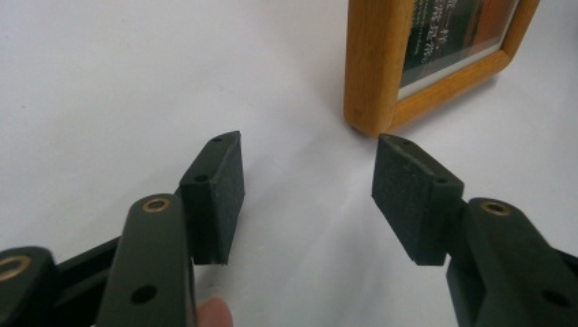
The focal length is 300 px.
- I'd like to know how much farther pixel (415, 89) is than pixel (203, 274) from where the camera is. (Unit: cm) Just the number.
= 3.2
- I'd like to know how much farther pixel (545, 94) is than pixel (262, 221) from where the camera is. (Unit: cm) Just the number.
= 7.2
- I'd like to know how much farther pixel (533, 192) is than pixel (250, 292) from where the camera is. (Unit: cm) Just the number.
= 4.4
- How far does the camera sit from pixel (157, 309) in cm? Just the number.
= 4.7
